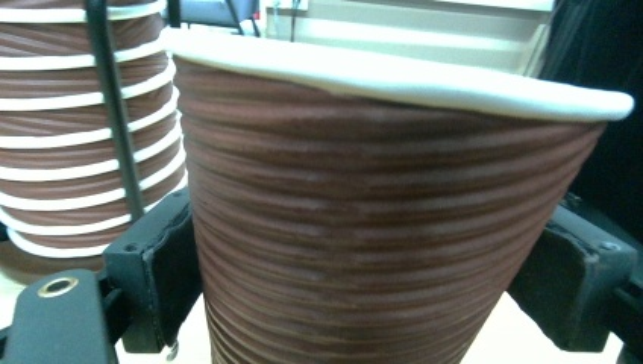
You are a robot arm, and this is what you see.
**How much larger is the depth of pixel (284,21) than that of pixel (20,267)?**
124.9 centimeters, approximately.

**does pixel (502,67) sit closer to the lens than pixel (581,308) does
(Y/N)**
N

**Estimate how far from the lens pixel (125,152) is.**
Close to 12.9 centimeters.

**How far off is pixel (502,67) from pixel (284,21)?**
Somewhere around 100.5 centimeters.

